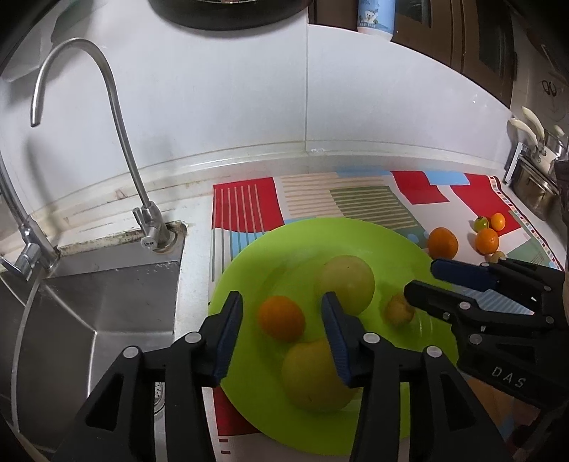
I want to know how far the round lime-green plastic plate at (302, 238) is from the camera. In mm, please.
The estimated depth of the round lime-green plastic plate at (302, 238) from the camera is 219 millimetres.

Range to the spot at pixel (235, 73), in mm?
The image puts the spot at pixel (235, 73) at a depth of 213 millimetres.

Distance to the spot at pixel (121, 297) exceeds distance to the spot at pixel (235, 425) by how much, in mm?
The additional distance from the camera to the spot at pixel (121, 297), beyond the spot at pixel (235, 425), is 107 millimetres.

How much farther from the viewer is the spot at pixel (188, 278) than the spot at pixel (442, 318), in mm?
The distance from the camera to the spot at pixel (188, 278) minus the distance to the spot at pixel (442, 318) comes out to 106 millimetres.

Find the distance between the spot at pixel (206, 262) and the camera. In mm, please.
The spot at pixel (206, 262) has a depth from the camera of 217 millimetres.

Can you estimate how far the round lime-green plastic plate at (302, 238) is from the spot at pixel (235, 73), in mm?
As the crow flies, the spot at pixel (235, 73) to the round lime-green plastic plate at (302, 238) is 227 millimetres.

